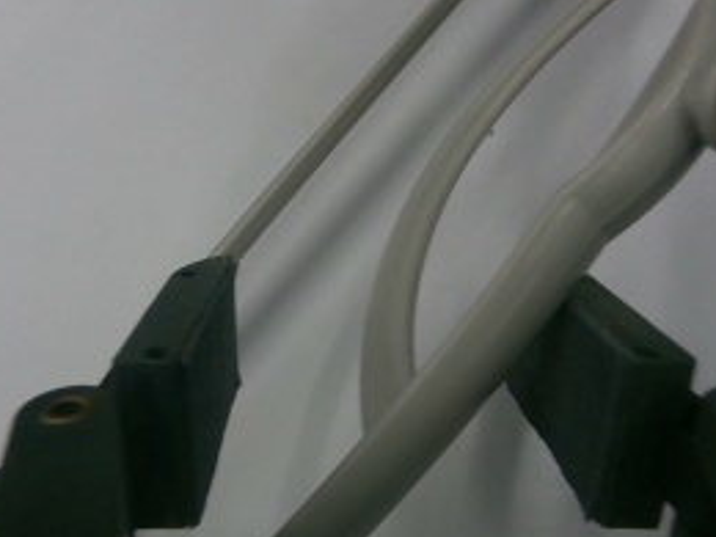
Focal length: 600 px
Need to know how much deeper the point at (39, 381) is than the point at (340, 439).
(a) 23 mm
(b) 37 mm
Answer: b
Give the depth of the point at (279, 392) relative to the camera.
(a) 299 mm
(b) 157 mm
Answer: b
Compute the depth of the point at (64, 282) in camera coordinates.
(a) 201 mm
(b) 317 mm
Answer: a
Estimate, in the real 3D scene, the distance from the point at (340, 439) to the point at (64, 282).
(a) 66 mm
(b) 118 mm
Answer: b
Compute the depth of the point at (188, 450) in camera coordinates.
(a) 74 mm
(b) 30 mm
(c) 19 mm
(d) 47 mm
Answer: a
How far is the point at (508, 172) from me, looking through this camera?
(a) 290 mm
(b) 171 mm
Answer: b
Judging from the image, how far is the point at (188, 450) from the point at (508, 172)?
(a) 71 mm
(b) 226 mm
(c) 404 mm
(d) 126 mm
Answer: d
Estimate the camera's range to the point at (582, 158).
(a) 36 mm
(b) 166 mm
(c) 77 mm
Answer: b
